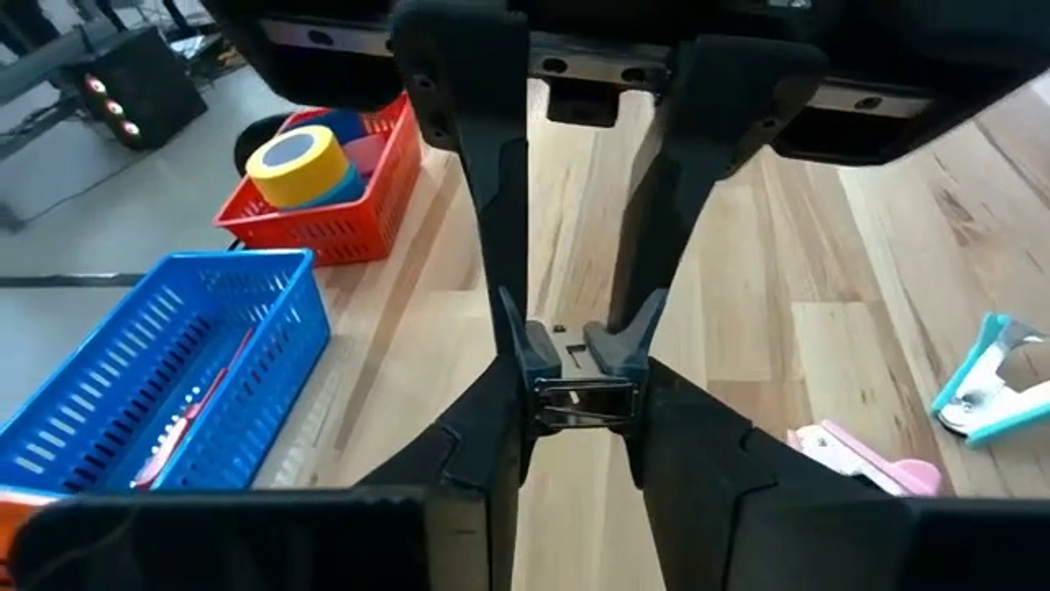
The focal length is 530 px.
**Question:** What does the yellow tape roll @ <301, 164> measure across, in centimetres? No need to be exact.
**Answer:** The yellow tape roll @ <301, 164>: about 6 cm.

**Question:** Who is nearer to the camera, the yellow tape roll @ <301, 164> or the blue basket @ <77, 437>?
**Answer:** The blue basket.

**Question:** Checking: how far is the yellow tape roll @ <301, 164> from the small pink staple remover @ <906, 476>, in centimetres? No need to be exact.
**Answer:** 35 cm or so.

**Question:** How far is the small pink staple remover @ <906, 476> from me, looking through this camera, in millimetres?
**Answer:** Looks like 188 mm.

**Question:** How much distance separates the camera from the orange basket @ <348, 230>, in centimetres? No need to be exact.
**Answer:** Roughly 35 cm from the viewpoint.

